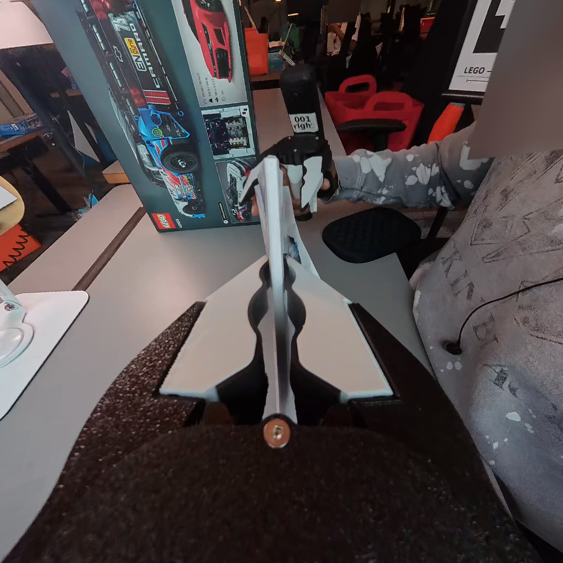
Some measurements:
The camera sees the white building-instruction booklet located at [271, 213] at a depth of 4.3 in.
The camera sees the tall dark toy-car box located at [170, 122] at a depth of 15.3 in.
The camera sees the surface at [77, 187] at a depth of 101.2 in.
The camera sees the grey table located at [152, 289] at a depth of 16.9 in.
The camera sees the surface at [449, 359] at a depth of 11.0 in.
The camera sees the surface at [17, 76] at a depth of 19.6 in.
